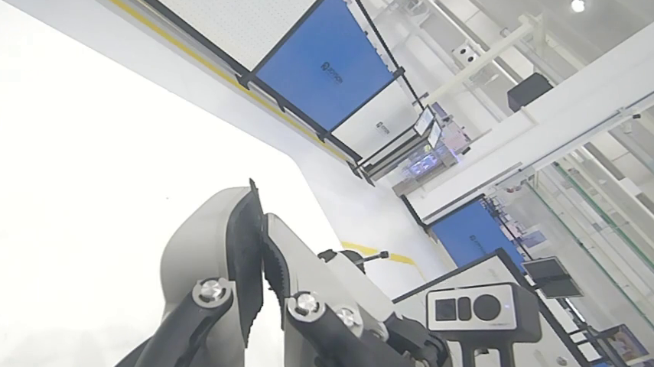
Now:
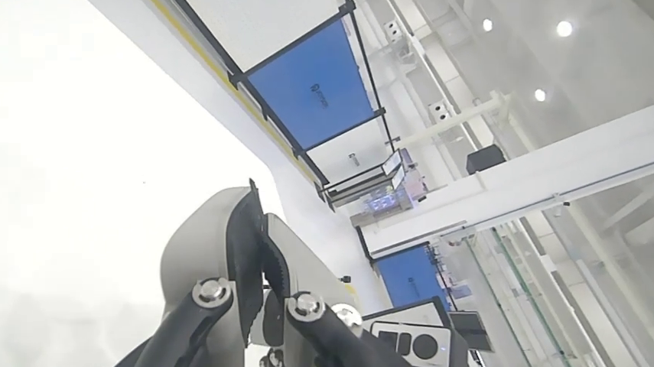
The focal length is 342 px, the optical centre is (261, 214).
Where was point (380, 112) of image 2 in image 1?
[399, 73]
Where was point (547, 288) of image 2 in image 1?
[634, 214]
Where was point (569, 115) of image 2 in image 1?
[619, 17]
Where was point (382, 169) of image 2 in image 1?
[414, 130]
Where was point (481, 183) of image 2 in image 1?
[529, 118]
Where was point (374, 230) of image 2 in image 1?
[420, 195]
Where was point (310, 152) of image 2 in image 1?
[335, 132]
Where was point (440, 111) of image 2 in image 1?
[466, 53]
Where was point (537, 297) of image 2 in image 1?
[624, 227]
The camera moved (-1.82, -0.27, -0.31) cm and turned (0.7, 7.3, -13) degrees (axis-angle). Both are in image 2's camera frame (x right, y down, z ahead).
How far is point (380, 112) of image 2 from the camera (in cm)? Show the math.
Match in image 1: (399, 73)
Lens distortion: small
With the camera's turn undone = (399, 73) rotated by (-0.7, -7.3, 13) degrees = (376, 112)
Shift in x = 376 - 380 = -4 px, too small to triangulate
Depth by eye: about 340.3 cm
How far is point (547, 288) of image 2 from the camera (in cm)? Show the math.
Match in image 1: (634, 214)
Lens distortion: small
With the camera's turn undone = (634, 214) rotated by (-0.7, -7.3, 13) degrees = (542, 288)
Shift in x = 542 - 547 = -5 px, too small to triangulate
Depth by eye: about 449.2 cm
